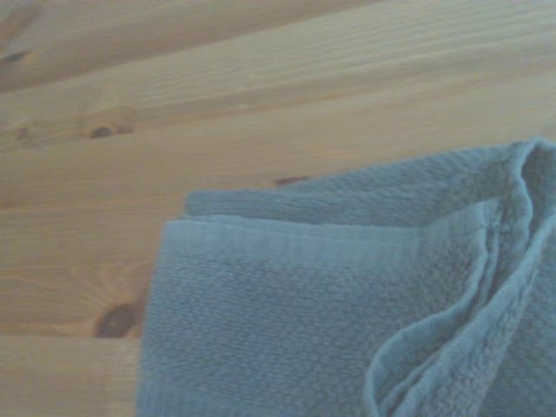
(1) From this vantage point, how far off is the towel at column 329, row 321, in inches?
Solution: Close to 9.2 inches.
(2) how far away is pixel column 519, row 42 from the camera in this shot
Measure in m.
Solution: Close to 0.272 metres.
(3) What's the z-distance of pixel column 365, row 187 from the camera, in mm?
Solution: The depth is 267 millimetres.
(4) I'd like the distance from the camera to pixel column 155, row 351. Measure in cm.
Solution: Somewhere near 27.9 centimetres.
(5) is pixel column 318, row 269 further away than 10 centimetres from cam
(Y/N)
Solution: Y.
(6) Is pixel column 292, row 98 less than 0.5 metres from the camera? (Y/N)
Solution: Y.
